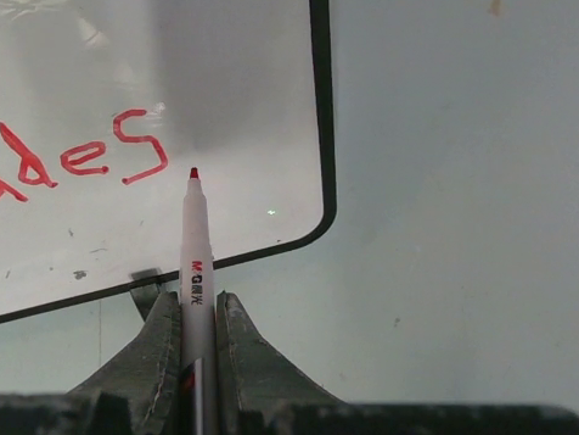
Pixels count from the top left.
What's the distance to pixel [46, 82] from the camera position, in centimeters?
15.4cm.
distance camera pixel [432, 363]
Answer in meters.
0.270m.
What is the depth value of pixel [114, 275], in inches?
8.9in.
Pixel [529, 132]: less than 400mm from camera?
Yep.
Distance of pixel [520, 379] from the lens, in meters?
0.274m.
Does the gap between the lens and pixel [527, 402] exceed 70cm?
Nope.
